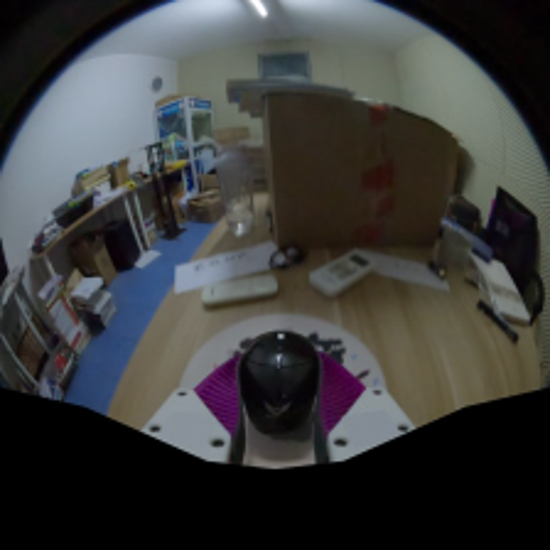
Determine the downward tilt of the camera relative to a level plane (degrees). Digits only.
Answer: 36
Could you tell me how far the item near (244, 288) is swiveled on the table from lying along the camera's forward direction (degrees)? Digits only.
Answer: 81
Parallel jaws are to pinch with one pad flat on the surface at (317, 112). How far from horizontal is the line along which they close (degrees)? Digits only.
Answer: 2
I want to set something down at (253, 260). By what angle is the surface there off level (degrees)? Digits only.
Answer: 1
